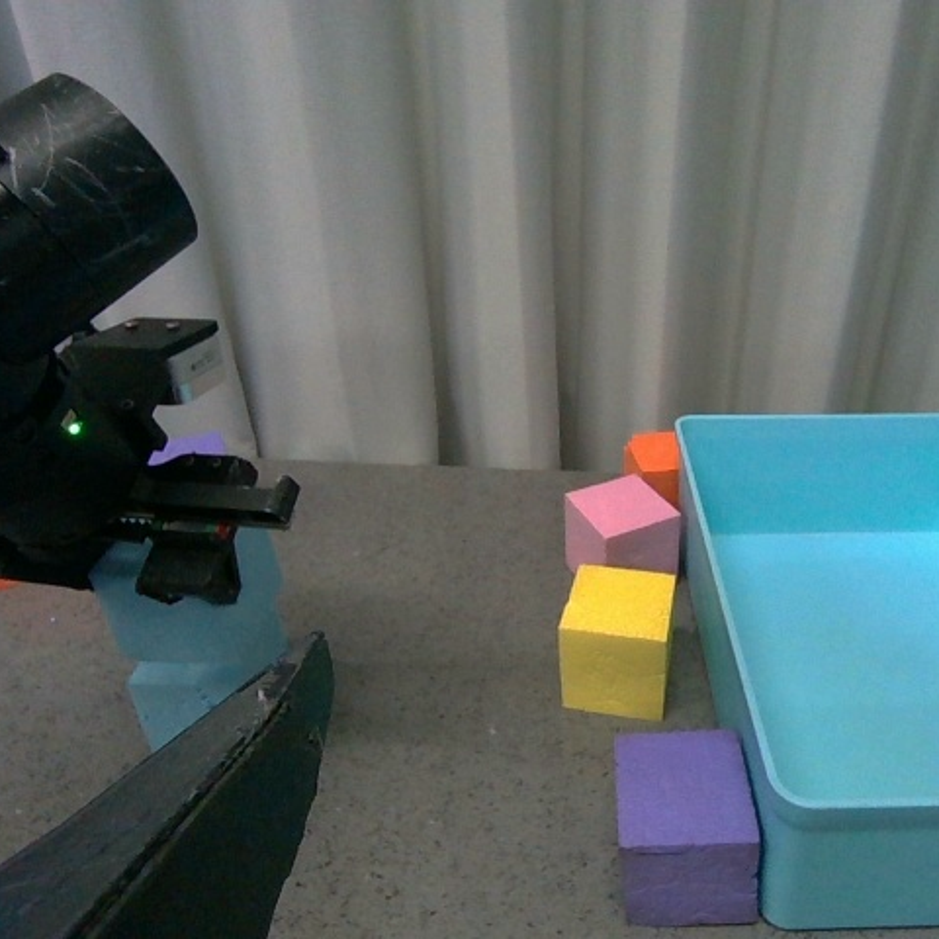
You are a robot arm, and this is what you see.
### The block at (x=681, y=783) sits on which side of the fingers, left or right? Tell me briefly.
Easy: right.

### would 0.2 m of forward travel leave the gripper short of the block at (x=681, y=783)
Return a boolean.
false

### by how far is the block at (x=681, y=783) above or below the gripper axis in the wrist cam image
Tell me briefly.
Nudge it 0.218 m down.

